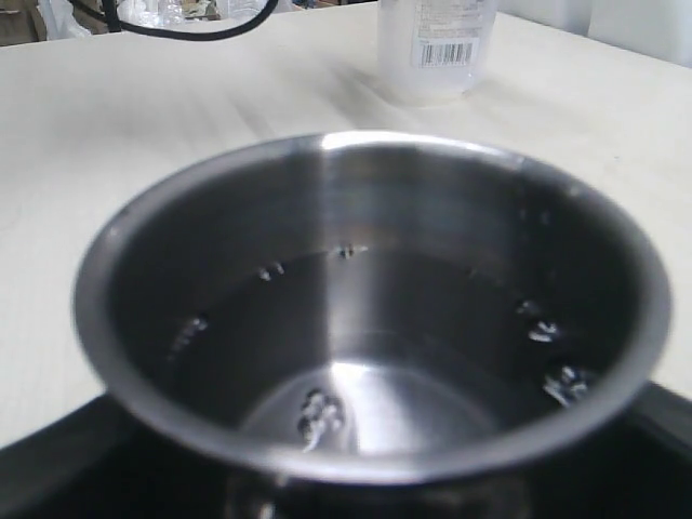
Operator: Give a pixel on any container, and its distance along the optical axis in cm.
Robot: (433, 44), 30.8 centimetres
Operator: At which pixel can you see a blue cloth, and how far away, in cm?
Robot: not visible
